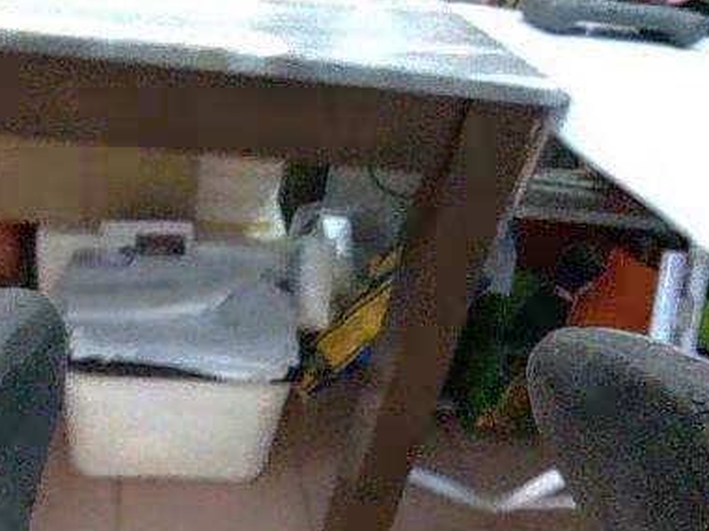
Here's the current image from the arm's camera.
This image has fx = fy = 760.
Question: How far into the scene is pixel [234, 315], counting from the camera? In inches, please. Round it. Format: JSON
Answer: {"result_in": 41}

Question: How far into the scene is pixel [99, 53], counting from the camera? In inches, please. Round it. Format: JSON
Answer: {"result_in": 20}

Question: How far into the scene is pixel [342, 131], counting from the camera? In inches, please. Round it. Format: JSON
Answer: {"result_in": 24}

Question: How far into the scene is pixel [390, 489], counting from the camera? In inches, please. Round it. Format: JSON
Answer: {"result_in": 35}

Question: How far into the scene is pixel [439, 40], counting from the camera? In inches, please. Round it. Format: JSON
Answer: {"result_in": 27}

Question: How far into the scene is pixel [155, 297], counting from the camera? In inches, please. Round it. Format: JSON
Answer: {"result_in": 40}

Question: Can you tell how far pixel [185, 6] is from the camera? In inches, please. Round it. Format: JSON
Answer: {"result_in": 25}

